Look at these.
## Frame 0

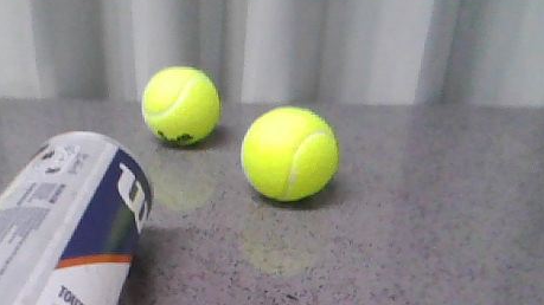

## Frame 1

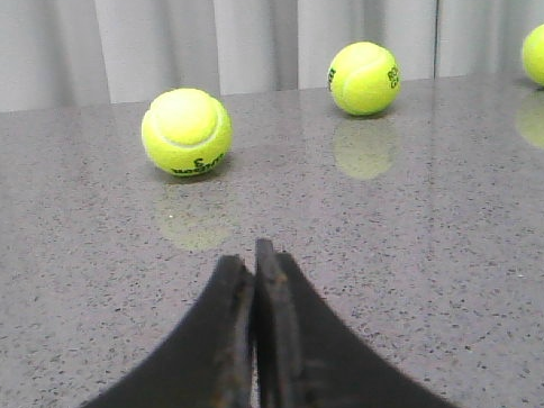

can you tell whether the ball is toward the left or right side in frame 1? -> left
